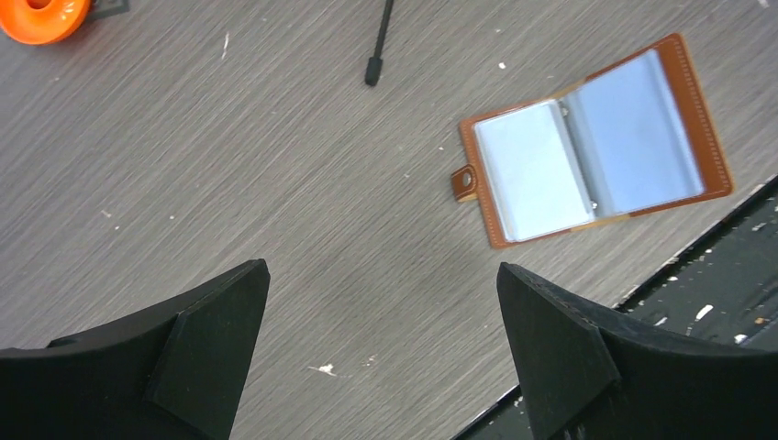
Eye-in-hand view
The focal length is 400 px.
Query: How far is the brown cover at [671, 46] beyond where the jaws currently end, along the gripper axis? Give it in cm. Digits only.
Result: 15.2
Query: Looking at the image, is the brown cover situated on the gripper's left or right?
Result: right
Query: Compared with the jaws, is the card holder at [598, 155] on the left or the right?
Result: right
